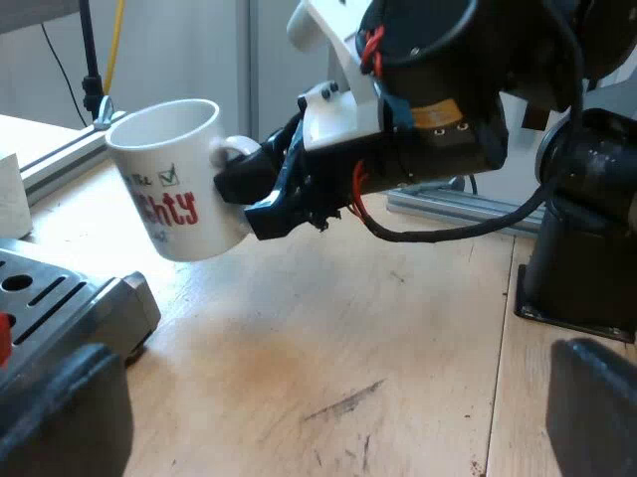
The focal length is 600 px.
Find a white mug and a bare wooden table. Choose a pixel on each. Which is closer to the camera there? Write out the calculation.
White mug: pixel (174, 179), depth ≈ 40.0 cm
Bare wooden table: pixel (328, 338), depth ≈ 46.0 cm
Depths: 40.0 < 46.0
Closer: white mug
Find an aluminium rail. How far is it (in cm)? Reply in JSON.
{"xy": [448, 204], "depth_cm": 63.4}
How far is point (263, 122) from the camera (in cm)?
152.2
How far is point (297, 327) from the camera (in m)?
0.47
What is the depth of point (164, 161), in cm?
39.3
